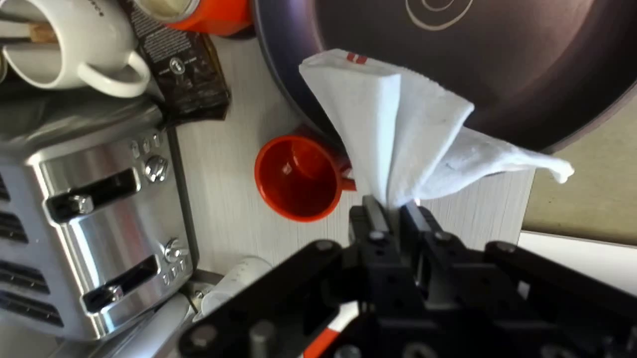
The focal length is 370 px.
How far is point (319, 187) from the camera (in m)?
0.424
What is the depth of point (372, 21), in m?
0.342
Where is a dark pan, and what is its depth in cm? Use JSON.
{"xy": [534, 56], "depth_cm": 31.0}
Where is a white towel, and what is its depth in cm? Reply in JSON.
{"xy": [419, 155], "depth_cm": 15.4}
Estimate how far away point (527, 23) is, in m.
0.303
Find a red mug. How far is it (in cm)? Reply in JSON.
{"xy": [301, 167], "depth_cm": 43.2}
